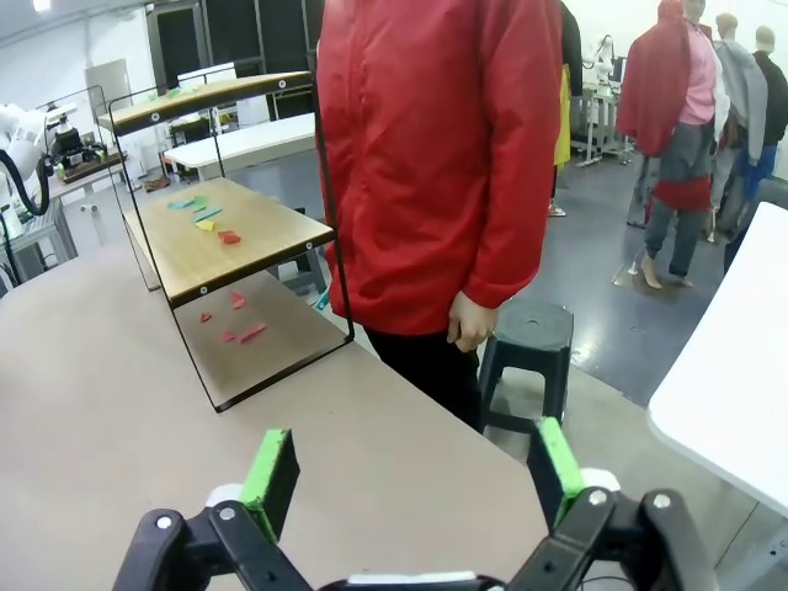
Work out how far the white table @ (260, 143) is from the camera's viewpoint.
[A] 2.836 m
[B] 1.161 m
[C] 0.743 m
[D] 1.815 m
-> [D]
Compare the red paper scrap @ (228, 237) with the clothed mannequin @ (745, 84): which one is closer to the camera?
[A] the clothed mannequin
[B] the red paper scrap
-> [B]
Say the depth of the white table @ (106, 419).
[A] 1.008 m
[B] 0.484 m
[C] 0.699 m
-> [B]
